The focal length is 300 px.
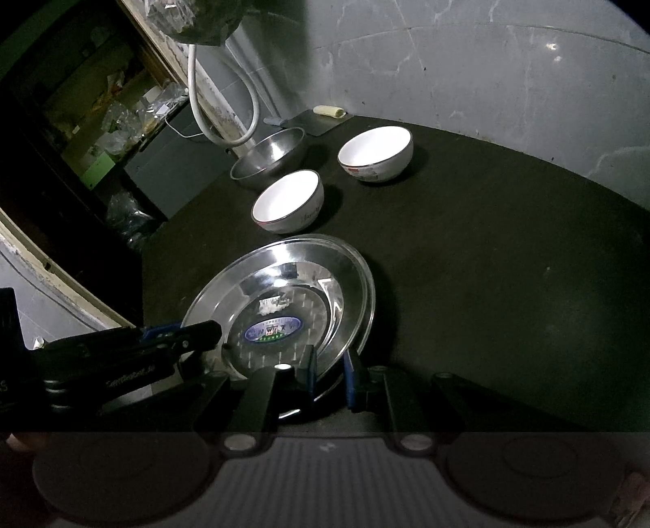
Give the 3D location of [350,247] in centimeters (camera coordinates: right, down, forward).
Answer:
(1.6, -1.9, 21.0)

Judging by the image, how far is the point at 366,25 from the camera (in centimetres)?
28.0

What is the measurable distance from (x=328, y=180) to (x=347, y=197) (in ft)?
0.192

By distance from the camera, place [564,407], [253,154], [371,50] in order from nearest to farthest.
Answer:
[564,407], [371,50], [253,154]

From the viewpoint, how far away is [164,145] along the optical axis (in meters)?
0.960

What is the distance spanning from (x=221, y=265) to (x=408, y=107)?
1.069 feet

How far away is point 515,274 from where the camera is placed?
18.1 centimetres

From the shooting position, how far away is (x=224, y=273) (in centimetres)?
24.5

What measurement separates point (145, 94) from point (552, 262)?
2175 mm

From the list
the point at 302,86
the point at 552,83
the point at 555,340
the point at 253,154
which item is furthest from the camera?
the point at 302,86

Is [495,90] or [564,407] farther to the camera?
[495,90]

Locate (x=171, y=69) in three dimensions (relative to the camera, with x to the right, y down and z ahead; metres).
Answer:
(-0.450, -0.594, 0.628)

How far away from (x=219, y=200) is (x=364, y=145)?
28.8cm

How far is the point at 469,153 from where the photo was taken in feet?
0.931

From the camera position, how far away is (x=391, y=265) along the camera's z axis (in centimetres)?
23.9

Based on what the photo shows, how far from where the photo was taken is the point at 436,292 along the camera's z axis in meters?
0.205

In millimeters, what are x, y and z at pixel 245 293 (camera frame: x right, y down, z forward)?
(-67, 15, 240)

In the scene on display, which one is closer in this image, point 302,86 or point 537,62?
point 537,62

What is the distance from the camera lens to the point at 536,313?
15.8 cm

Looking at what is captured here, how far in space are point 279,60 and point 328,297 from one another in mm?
561

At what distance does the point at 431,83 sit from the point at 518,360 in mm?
312

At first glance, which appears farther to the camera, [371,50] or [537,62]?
[371,50]

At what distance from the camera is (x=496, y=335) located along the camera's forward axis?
16.5 cm
